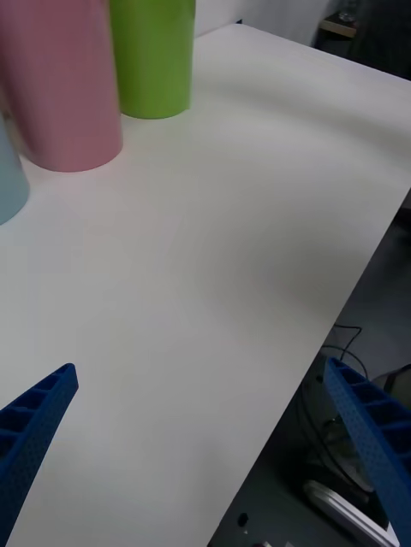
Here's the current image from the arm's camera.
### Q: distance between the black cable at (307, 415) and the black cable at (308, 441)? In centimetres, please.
6.6

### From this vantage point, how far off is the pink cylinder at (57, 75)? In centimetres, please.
37.8

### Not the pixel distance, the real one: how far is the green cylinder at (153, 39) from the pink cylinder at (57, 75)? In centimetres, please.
18.8

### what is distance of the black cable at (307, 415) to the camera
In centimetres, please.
84.0

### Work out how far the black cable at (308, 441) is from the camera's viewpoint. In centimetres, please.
78.8

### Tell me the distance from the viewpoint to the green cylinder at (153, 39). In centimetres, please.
49.0

